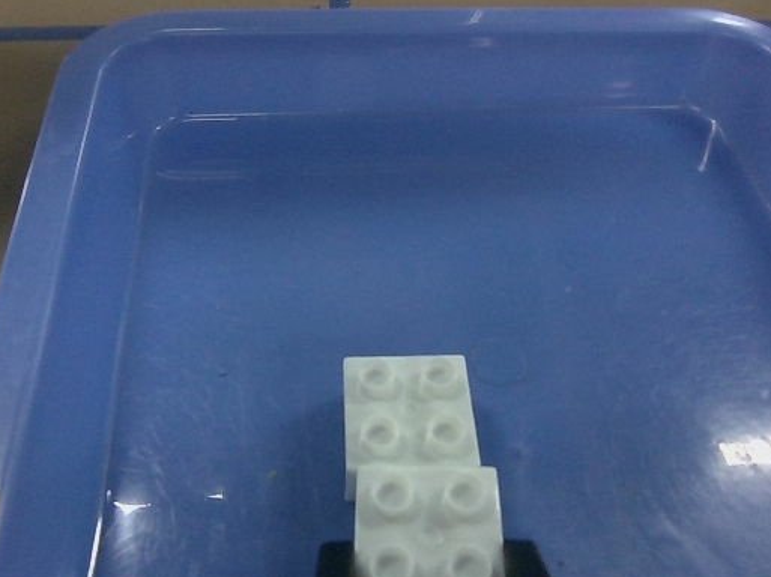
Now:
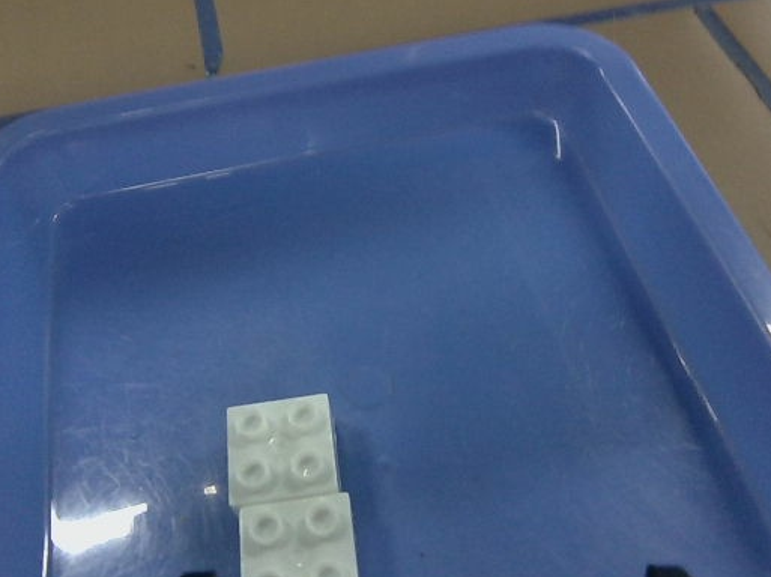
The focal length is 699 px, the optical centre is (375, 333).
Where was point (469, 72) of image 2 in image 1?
[634, 49]
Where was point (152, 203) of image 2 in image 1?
[264, 134]
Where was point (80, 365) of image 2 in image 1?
[167, 289]
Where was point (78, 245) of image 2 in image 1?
[178, 164]
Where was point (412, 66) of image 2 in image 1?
[576, 31]
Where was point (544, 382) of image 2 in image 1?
[706, 388]
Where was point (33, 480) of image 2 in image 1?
[101, 404]
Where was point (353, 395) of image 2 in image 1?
[482, 369]
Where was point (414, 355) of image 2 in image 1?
[554, 336]
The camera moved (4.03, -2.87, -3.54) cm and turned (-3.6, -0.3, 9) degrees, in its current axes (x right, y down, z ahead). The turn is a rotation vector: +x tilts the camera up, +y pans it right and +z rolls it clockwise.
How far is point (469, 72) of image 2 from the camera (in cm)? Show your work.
In image 1: (634, 49)
Lens distortion: small
Without the rotation = (634, 49) rotated by (3.6, 0.3, -9) degrees = (593, -43)
Shift in x = 593 - 469 = 124 px
Pixels from centre = 593 - 375 = 218 px
Depth = (focal length * move right - pixels from centre * move ahead) / shift = (699 * 4.03 - 218 * (-3.54)) / 124 = (2816.97 - (-771.72)) / 124 = 3588.69 / 124 = 28.9 cm
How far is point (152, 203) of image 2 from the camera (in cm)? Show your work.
In image 1: (264, 134)
Lens distortion: small
Without the rotation = (264, 134) rotated by (3.6, 0.3, -9) degrees = (232, 106)
Shift in y = 106 - 203 = -97 px
Pixels from centre = 106 - 333 = -227 px
Depth = (focal length * move down - pixels from centre * move ahead) / shift = (699 * (-2.87) - (-227) * (-3.54)) / (-97) = (-2006.13 - 803.58) / (-97) = -2809.71 / (-97) = 29.0 cm
